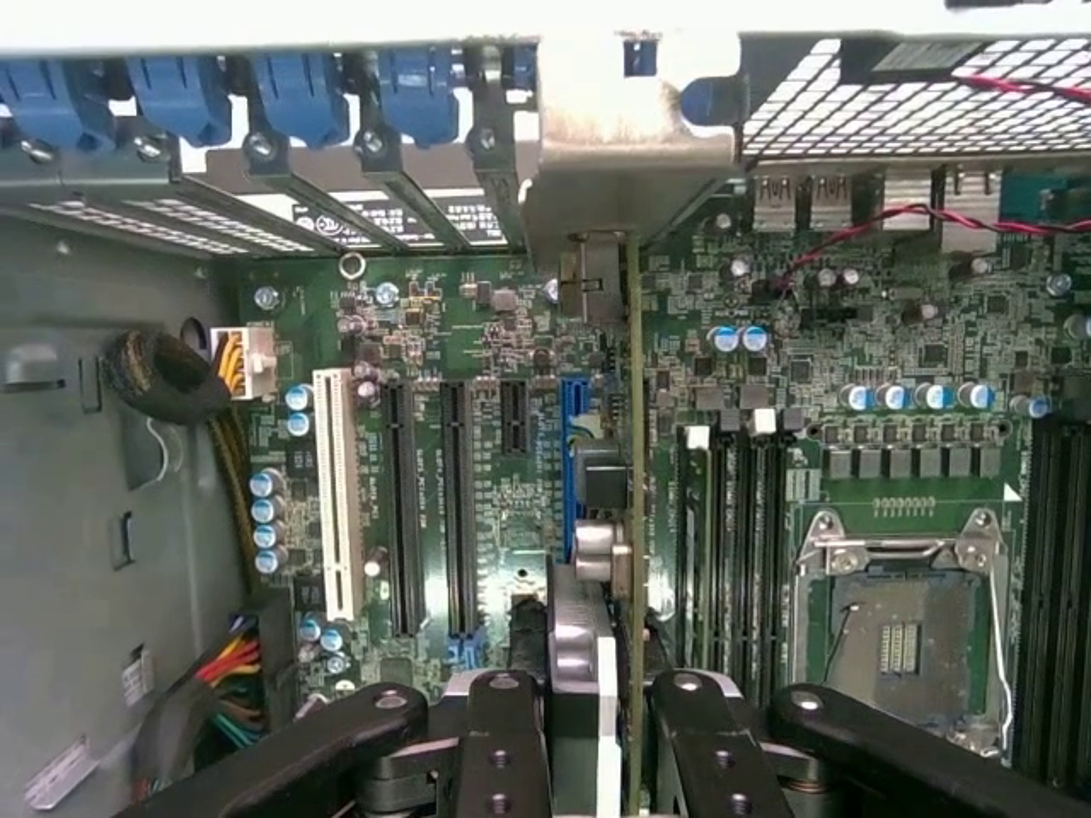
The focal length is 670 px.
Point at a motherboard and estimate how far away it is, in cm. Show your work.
Position in the image: (846, 401)
Opposite edges: (245, 415), (1028, 484)
Apparent size = √((1028 - 245)² + (484 - 415)²) = 786 px
True size ≈ 27.6 cm
Distance from the camera = focal length × true size / apparent size = 670 × 27.6 / 786 = 23.5 cm
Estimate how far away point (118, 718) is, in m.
0.18
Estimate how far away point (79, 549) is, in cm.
16.4
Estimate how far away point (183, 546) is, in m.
0.21
